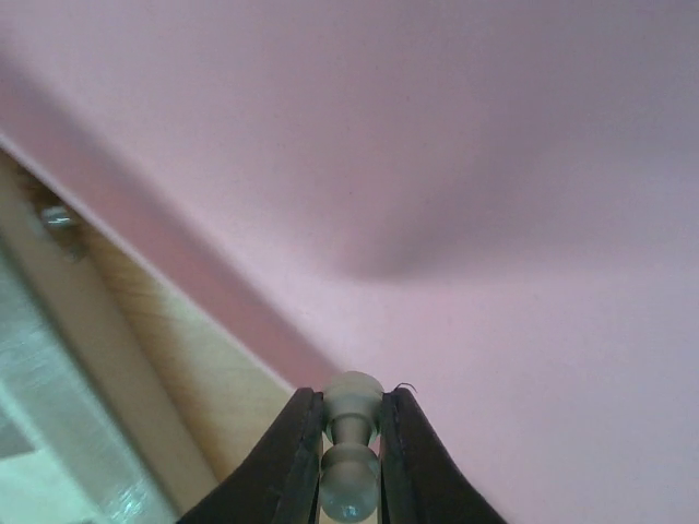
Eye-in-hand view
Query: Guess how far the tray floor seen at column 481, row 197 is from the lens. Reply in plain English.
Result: The camera is separated from the tray floor seen at column 481, row 197 by 112 millimetres.
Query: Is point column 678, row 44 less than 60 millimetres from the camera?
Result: nope
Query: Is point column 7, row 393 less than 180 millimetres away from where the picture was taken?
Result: yep
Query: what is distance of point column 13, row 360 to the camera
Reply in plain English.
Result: In camera coordinates, point column 13, row 360 has a depth of 110 millimetres.
